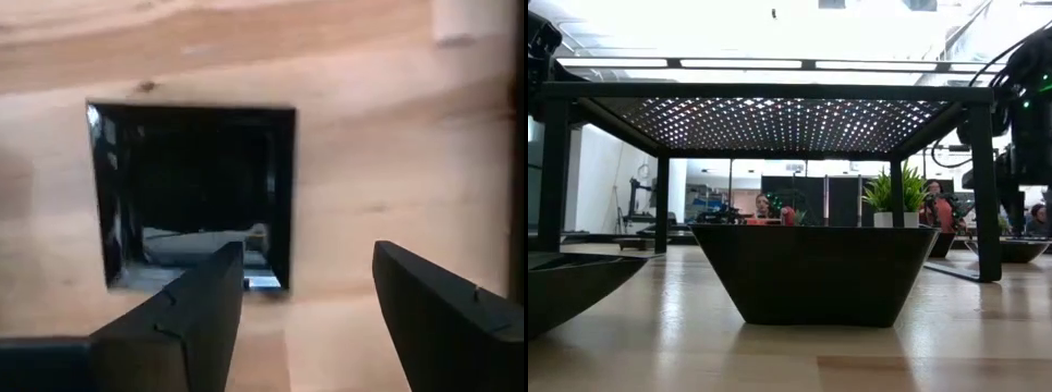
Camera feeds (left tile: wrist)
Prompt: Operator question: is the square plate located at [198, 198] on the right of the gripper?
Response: No

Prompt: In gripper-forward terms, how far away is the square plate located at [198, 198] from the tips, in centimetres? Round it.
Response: 3 centimetres

